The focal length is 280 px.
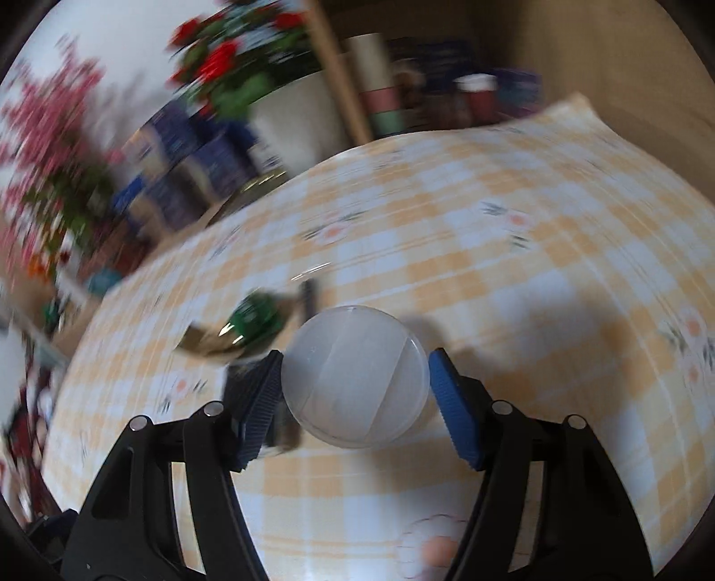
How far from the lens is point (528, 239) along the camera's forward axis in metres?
0.18

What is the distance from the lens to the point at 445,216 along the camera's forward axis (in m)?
0.23

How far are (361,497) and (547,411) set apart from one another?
0.331ft

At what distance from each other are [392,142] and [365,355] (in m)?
0.39

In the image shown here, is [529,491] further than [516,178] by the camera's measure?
No

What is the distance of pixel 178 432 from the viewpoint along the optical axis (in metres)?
0.06

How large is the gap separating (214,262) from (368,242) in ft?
0.73

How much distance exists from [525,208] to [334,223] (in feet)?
0.63

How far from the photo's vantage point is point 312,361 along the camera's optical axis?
0.12 m

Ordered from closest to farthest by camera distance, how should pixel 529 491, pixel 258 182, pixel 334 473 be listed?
pixel 529 491 → pixel 334 473 → pixel 258 182

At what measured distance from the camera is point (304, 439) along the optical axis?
13.7 cm

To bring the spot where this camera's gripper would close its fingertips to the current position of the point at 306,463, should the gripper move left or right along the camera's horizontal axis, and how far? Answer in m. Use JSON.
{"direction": "left", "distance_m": 0.029}

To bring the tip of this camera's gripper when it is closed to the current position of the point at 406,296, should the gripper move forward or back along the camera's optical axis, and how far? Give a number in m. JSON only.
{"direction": "forward", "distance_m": 0.058}

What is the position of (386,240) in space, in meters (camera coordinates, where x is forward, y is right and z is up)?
(0.238, 0.025, 0.040)

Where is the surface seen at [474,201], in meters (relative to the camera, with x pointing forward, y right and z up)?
(0.236, 0.111, 0.080)

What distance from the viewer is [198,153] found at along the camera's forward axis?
55.6cm

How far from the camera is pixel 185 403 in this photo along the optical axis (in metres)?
0.18

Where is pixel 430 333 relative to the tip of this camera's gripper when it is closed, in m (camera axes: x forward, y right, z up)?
(0.031, 0.042, 0.008)

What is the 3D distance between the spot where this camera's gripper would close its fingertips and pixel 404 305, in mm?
65

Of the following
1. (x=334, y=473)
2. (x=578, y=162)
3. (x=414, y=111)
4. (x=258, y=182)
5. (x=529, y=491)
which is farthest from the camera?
(x=258, y=182)

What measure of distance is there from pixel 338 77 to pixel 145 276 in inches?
19.98

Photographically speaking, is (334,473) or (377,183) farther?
(377,183)

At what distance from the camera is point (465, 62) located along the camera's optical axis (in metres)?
0.48

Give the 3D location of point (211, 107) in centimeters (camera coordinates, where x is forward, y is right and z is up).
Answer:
(40.1, -28.8, 35.2)

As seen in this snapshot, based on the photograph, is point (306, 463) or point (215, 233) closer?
point (306, 463)

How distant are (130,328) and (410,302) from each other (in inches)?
16.29

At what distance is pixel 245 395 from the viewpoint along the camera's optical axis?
0.262ft
